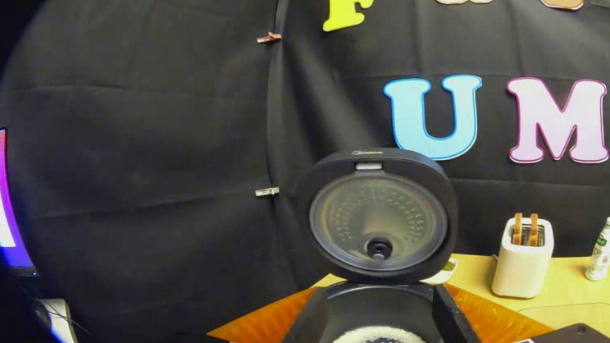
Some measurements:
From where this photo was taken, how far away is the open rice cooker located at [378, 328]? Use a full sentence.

The camera sees the open rice cooker located at [378, 328] at a depth of 0.381 metres.

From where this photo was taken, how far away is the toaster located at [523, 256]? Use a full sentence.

The camera sees the toaster located at [523, 256] at a depth of 0.382 metres.

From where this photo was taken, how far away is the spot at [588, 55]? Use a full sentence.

The camera sees the spot at [588, 55] at a depth of 0.367 metres.

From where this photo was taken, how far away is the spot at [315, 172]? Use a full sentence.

The camera sees the spot at [315, 172] at a depth of 0.349 metres.

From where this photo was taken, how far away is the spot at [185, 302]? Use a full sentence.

The camera sees the spot at [185, 302] at a depth of 0.756 metres.

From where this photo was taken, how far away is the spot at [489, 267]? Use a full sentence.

The camera sees the spot at [489, 267] at a depth of 0.583 metres.

